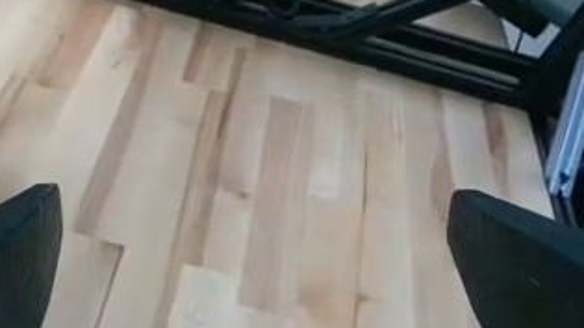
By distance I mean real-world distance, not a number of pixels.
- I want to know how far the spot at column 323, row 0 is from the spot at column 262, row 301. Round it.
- About 36cm, straight-line.
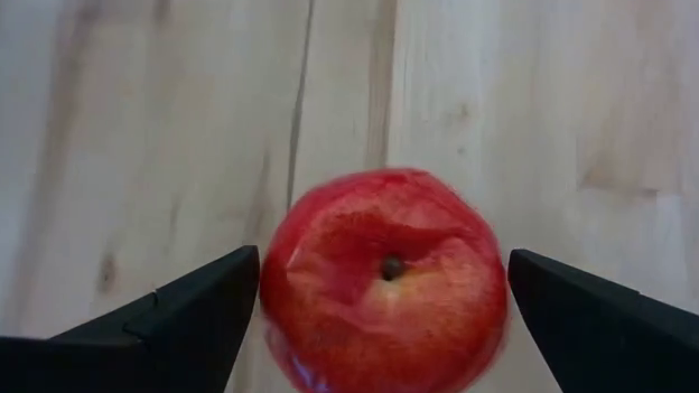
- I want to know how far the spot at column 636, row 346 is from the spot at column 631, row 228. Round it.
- About 11cm, straight-line.
